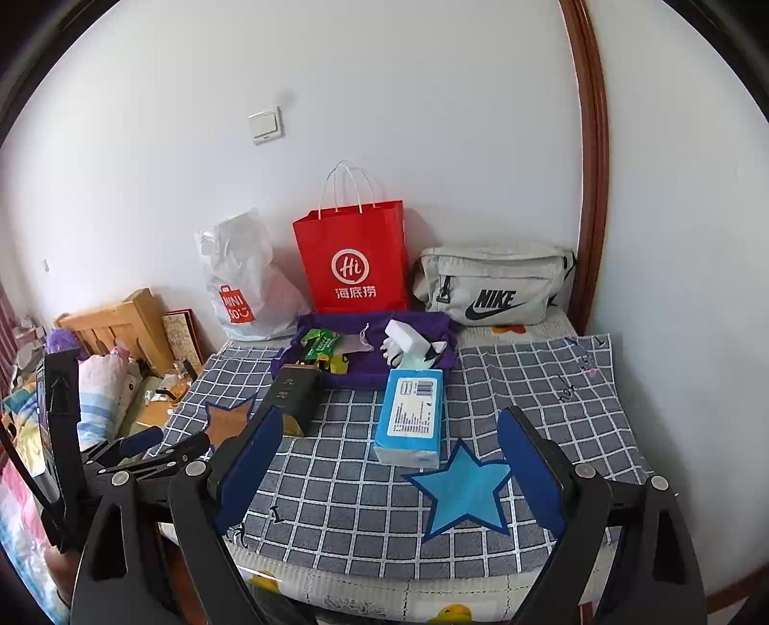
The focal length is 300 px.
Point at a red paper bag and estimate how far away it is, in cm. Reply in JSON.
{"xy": [351, 248], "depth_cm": 61.8}
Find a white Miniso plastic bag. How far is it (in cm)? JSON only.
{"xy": [254, 300], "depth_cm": 61.5}
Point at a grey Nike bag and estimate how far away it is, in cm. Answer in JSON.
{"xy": [476, 285], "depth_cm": 62.2}
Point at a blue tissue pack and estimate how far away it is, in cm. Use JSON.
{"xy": [407, 439], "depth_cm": 38.5}
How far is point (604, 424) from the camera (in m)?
0.39
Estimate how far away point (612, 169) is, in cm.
48.1
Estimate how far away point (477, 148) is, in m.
0.58
